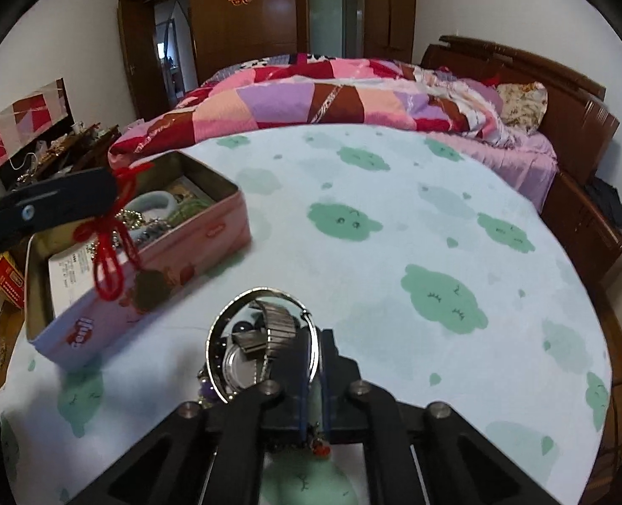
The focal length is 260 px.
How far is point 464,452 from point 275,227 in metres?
0.20

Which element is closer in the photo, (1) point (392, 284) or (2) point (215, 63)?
(1) point (392, 284)

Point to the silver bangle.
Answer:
[314,351]

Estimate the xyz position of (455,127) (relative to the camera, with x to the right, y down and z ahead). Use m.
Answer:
(0.567, -0.505, 0.821)

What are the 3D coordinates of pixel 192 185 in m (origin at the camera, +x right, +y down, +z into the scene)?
(-0.132, -0.077, 0.261)

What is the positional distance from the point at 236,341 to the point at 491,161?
1.09 meters

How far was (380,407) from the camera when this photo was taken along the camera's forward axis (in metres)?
0.07

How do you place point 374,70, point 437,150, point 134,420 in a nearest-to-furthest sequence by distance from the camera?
point 134,420 → point 437,150 → point 374,70

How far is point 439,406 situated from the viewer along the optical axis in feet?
0.20

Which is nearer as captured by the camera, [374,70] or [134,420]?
[134,420]

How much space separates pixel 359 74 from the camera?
928 millimetres

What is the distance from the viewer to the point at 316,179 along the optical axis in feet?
0.88

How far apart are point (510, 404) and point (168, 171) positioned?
14.92 inches

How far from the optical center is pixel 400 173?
27.5 cm

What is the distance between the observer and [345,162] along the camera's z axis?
294mm

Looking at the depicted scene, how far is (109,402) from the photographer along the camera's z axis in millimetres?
107

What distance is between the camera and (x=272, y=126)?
2.446ft

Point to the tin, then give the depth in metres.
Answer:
[150, 275], 0.148 metres

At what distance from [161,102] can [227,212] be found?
4.08 m
